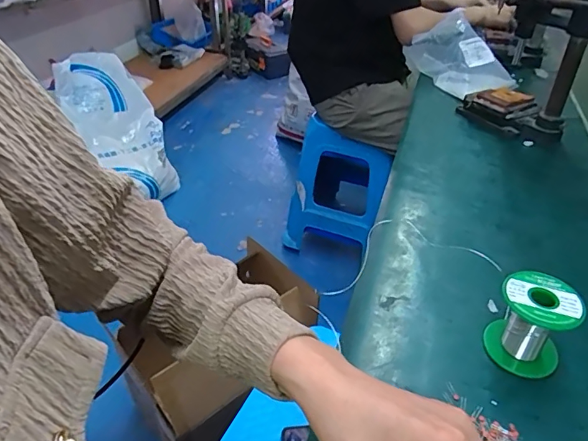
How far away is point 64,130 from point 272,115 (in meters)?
2.29

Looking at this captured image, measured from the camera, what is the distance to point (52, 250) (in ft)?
0.81

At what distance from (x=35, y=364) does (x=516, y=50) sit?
4.069 ft

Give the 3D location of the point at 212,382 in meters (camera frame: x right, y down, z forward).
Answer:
(-0.165, 0.329, 0.937)

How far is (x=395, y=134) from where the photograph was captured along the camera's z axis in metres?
1.26

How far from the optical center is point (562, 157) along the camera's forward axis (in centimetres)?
76.3

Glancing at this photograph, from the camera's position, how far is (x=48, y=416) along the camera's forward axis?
22.2 centimetres

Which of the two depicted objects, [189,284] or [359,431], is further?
[189,284]

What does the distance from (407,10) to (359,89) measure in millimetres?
251

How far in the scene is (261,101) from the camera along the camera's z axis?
2.67m

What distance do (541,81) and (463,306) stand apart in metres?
0.82

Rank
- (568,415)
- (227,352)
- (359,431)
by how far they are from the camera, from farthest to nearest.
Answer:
(568,415), (227,352), (359,431)

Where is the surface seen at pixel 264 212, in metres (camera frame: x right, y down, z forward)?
(-0.120, -0.035, 1.900)

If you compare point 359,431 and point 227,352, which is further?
point 227,352

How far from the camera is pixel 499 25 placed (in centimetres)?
116.9

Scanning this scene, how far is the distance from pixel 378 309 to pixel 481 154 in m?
0.44

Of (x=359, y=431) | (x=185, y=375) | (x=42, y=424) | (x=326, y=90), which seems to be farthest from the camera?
(x=326, y=90)

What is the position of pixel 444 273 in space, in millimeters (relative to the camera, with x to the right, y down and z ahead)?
(175, 61, 522)

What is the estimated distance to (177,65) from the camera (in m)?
2.72

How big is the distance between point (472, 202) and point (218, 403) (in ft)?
2.08

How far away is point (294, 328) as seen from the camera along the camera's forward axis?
30.9 cm

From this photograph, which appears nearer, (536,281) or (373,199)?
(536,281)

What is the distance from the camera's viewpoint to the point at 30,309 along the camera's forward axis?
22.4 cm
